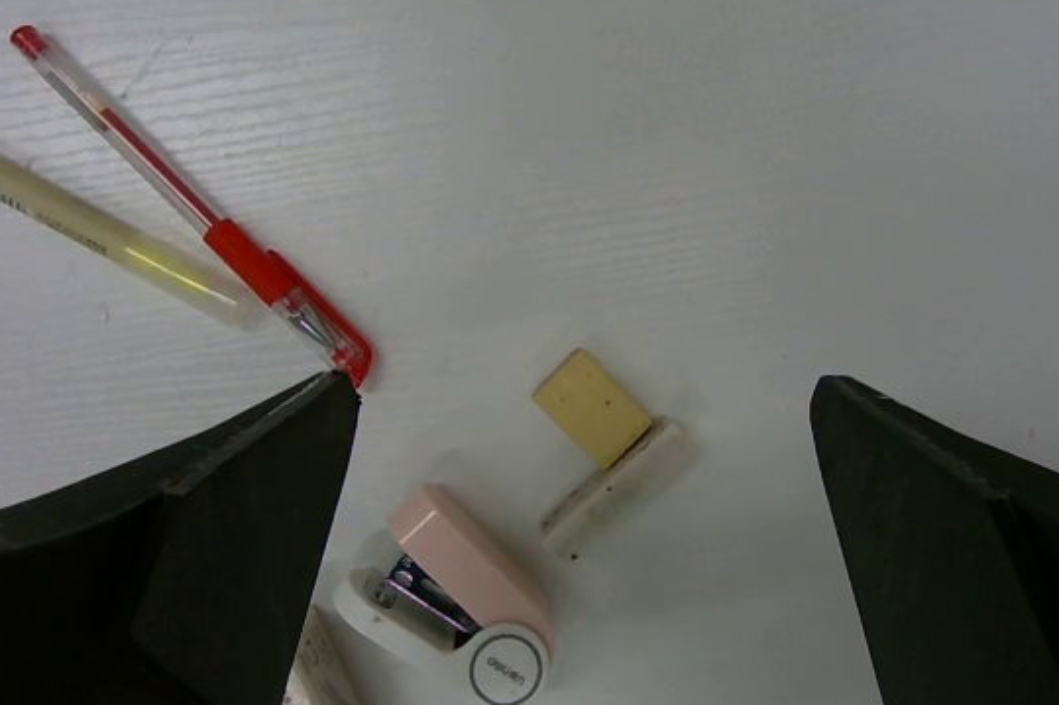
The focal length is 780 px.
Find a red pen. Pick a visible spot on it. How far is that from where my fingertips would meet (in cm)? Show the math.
Where the fingertips would meet: pixel (579, 391), depth ≈ 14.9 cm
Red pen: pixel (281, 287), depth ≈ 23.3 cm
Forward = object depth − fingertip depth = 23.3 − 14.9 = 8.4 cm
Right of the fingertips ≈ -9.0 cm
Down from the fingertips ≈ -1.9 cm
Total distance = √(forward² + right² + down²) = √(8.4² + (-9.0)² + (-1.9)²) = 12.5 cm
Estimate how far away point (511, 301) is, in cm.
24.6
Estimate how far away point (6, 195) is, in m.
0.226
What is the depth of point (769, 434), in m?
0.253
